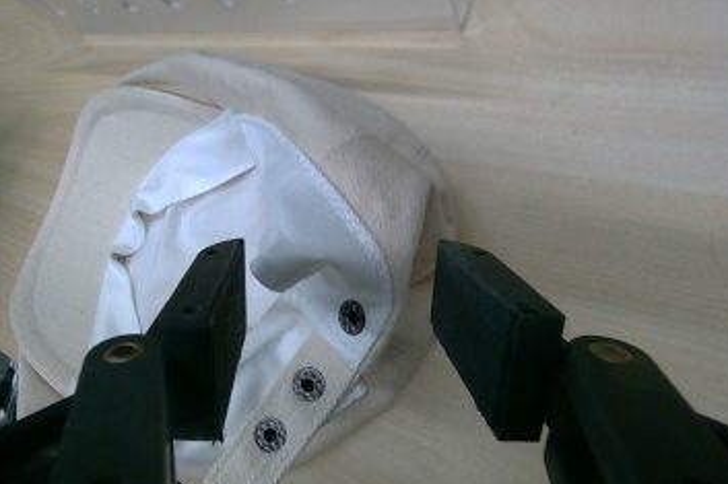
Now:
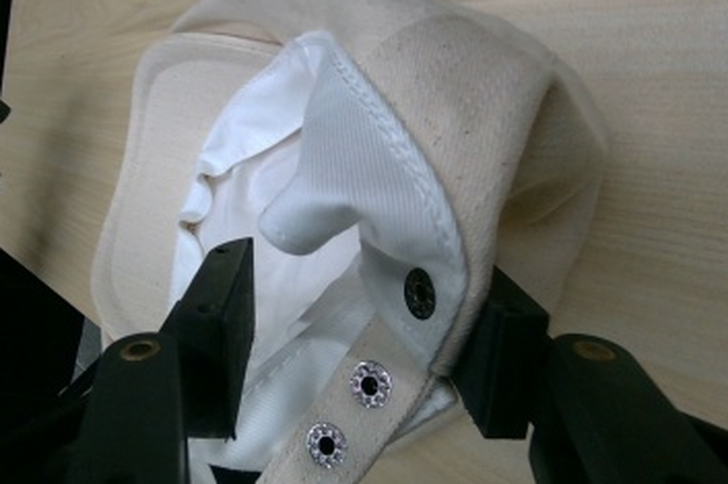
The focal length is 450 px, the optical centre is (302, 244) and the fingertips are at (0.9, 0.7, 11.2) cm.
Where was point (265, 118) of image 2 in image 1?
[200, 167]
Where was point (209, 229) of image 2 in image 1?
[139, 262]
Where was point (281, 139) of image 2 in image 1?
[213, 186]
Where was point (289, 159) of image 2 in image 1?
[219, 205]
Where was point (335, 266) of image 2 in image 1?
[267, 301]
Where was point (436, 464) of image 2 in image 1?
[333, 471]
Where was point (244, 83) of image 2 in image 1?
[184, 135]
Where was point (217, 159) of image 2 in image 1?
[153, 199]
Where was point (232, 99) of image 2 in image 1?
[171, 148]
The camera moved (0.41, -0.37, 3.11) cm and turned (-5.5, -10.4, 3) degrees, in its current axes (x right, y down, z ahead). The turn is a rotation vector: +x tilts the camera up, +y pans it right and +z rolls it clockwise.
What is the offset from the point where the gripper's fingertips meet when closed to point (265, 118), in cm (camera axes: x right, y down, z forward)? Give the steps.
Match in image 1: (200, 167)
Lens distortion: small
Without the rotation = (200, 167) rotated by (5.5, 10.4, -3) degrees = (277, 127)
Shift in x = 277 - 265 = 12 px
Pixels from centre = 277 - 302 = -25 px
Depth = (focal length * move right - pixels from centre * move ahead) / shift = (450 * 0.41 - (-25) * 3.11) / 12 = (184.5 - (-77.75)) / 12 = 262.25 / 12 = 21.9 cm
Right of the camera = (x - centre x) * depth / focal length = (265 - 302) * 21.9 / 450 = -1.8 cm
Down from the camera = (y - centre y) * depth / focal length = (118 - 244) * 21.9 / 450 = -6.1 cm
From the fingertips = (right, down, depth) - fingertips = (-1.8, -6.1, 21.9) - (0.9, 0.7, 11.2) = (-2.7, -6.8, 10.7) cm
Would the fingertips close on that exact spot? no
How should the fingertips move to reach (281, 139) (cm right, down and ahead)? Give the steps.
Match in image 1: (213, 186)
Lens distortion: small
Without the rotation = (213, 186) rotated by (5.5, 10.4, -3) degrees = (291, 146)
Shift in x = 291 - 281 = 10 px
Pixels from centre = 291 - 302 = -11 px
Depth = (focal length * move right - pixels from centre * move ahead) / shift = (450 * 0.41 - (-11) * 3.11) / 10 = (184.5 - (-34.21)) / 10 = 218.71 / 10 = 21.9 cm
Right of the camera = (x - centre x) * depth / focal length = (281 - 302) * 21.9 / 450 = -1.0 cm
Down from the camera = (y - centre y) * depth / focal length = (139 - 244) * 21.9 / 450 = -5.1 cm
From the fingertips = (right, down, depth) - fingertips = (-1.0, -5.1, 21.9) - (0.9, 0.7, 11.2) = (-1.9, -5.8, 10.7) cm
Would the fingertips close on that exact spot? no
